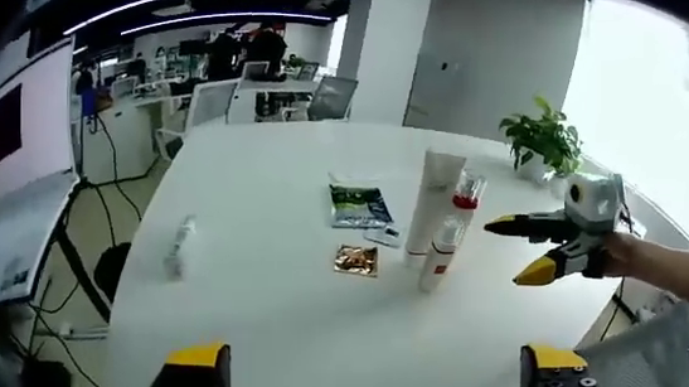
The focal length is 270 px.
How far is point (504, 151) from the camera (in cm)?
135.5
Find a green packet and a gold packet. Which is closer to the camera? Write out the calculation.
Green packet: at (357, 204), depth ≈ 53.8 cm
Gold packet: at (353, 259), depth ≈ 41.0 cm
Comparison: 41.0 < 53.8
Closer to the camera: gold packet
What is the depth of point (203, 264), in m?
0.334
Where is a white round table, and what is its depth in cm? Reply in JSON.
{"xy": [286, 343], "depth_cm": 27.2}
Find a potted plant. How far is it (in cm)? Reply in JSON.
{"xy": [543, 141], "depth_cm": 88.1}
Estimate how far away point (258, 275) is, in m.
0.344
